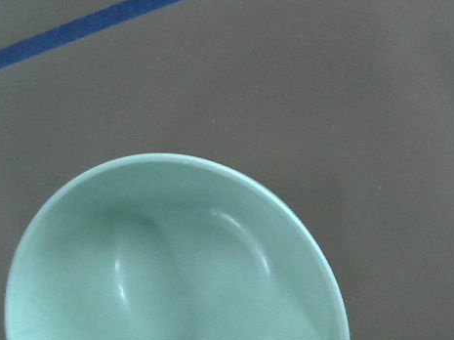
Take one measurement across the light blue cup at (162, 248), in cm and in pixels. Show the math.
True size ≈ 12.1 cm
Endpoints: (18, 248), (318, 248)
Size in the image = 318 - 18 = 300 px
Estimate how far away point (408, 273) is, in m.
0.21
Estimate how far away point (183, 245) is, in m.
0.22
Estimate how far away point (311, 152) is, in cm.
21.4
